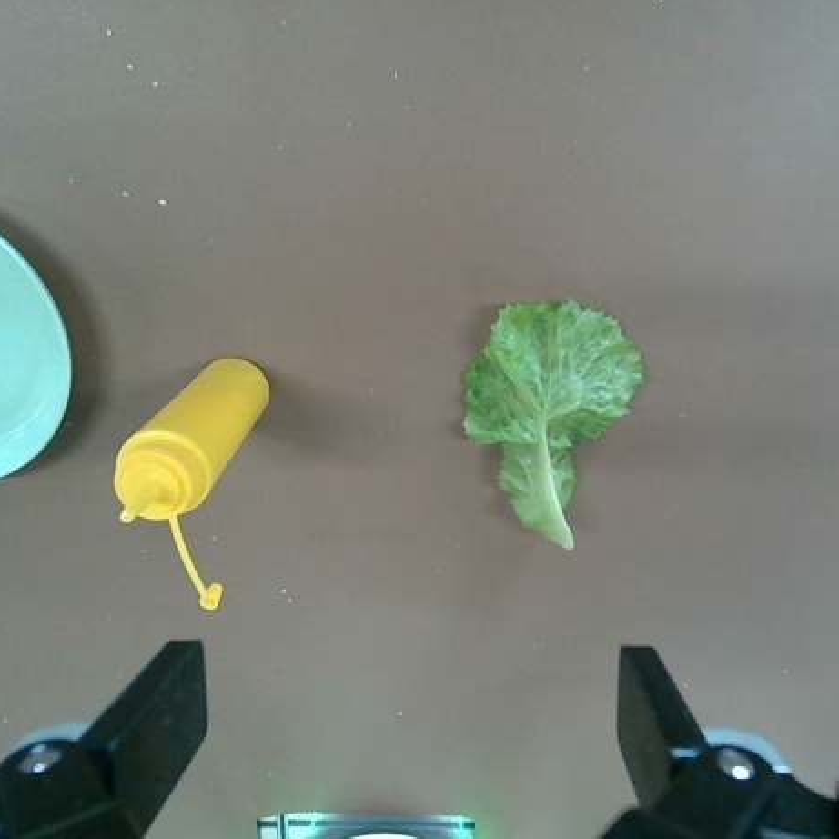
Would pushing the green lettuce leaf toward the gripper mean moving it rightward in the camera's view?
No
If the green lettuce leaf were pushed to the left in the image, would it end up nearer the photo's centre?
Yes
